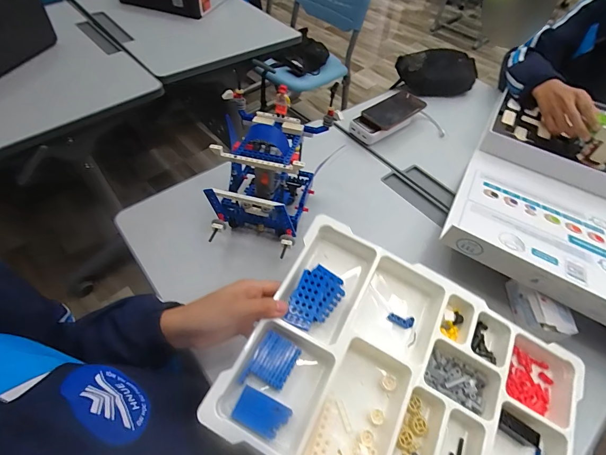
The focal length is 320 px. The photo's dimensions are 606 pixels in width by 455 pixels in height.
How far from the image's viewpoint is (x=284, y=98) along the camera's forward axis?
19.21 inches

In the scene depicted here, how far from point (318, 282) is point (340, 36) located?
2.491 metres

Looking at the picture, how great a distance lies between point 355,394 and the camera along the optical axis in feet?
1.181

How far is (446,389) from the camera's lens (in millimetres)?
365

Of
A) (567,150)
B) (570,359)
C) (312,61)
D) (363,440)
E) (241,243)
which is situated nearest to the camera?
(363,440)

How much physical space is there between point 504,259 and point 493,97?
1.984 feet

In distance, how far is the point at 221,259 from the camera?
1.755ft

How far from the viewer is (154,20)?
3.901 ft

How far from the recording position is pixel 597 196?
2.094ft

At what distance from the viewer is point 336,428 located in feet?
1.105

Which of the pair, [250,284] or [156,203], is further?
[156,203]

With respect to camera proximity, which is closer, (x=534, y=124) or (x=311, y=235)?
(x=311, y=235)

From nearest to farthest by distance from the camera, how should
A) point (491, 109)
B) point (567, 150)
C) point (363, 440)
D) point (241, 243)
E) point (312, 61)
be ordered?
1. point (363, 440)
2. point (241, 243)
3. point (567, 150)
4. point (491, 109)
5. point (312, 61)

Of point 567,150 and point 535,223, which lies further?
point 567,150

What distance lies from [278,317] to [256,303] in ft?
0.096

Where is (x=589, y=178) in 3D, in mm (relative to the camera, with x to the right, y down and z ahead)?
(566, -97, 637)

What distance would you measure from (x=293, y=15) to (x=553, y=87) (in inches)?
49.03

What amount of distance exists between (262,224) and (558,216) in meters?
0.527

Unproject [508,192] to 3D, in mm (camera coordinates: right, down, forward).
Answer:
(389, -66, 612)

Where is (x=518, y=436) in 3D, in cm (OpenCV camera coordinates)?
(24.4, 23.7, 36.5)

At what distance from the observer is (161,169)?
60.09 inches

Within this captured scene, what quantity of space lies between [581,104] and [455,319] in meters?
0.530

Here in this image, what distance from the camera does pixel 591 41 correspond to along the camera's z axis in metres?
0.828
